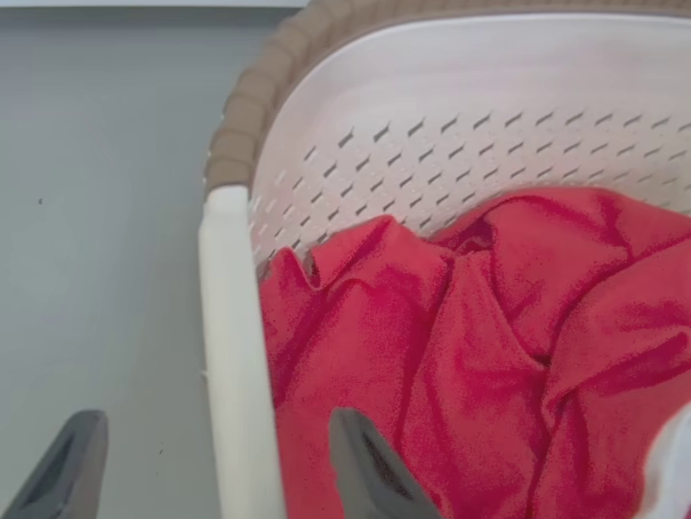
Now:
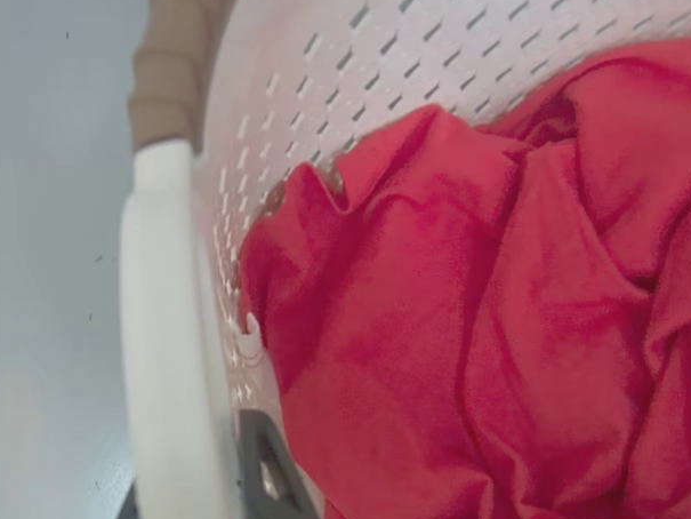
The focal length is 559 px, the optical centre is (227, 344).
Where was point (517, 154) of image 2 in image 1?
[449, 259]
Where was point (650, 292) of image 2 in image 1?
[546, 365]
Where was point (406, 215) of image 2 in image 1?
[361, 296]
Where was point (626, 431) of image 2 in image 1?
[529, 475]
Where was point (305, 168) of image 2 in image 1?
[286, 252]
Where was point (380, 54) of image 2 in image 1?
[355, 170]
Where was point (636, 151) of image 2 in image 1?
[535, 261]
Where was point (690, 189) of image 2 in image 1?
[573, 290]
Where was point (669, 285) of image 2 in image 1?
[560, 359]
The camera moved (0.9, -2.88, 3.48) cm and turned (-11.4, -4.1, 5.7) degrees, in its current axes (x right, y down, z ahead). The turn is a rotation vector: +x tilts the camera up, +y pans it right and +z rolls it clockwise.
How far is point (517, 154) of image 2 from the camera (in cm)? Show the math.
In image 1: (449, 259)
Lens distortion: small
Corrected for the turn = (449, 259) rotated by (11.4, 4.1, -5.7) degrees = (495, 109)
Shift in y = 109 - 154 = -45 px
Pixels from centre = 109 - 344 = -235 px
Depth = (focal length × move down - pixels from centre × move ahead) / shift = (559 × (-2.88) - (-235) × 3.48) / (-45) = (-1609.92 - (-817.8)) / (-45) = -792.12 / (-45) = 17.6 cm
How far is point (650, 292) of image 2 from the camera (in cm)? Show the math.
In image 1: (546, 365)
Lens distortion: too large to triangulate
Depth ≈ 15.7 cm
